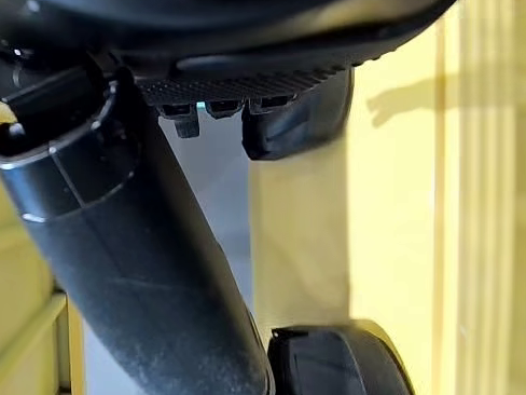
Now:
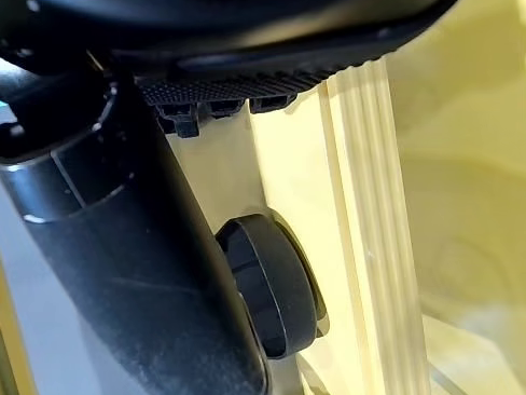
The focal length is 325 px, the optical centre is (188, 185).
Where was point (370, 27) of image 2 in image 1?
on the gripper
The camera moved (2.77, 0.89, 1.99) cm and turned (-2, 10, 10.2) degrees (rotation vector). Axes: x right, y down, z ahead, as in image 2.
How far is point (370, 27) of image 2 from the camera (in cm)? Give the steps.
Match in image 1: it moves with the camera, so can't triangulate
Estimated depth ≈ 5.1 cm
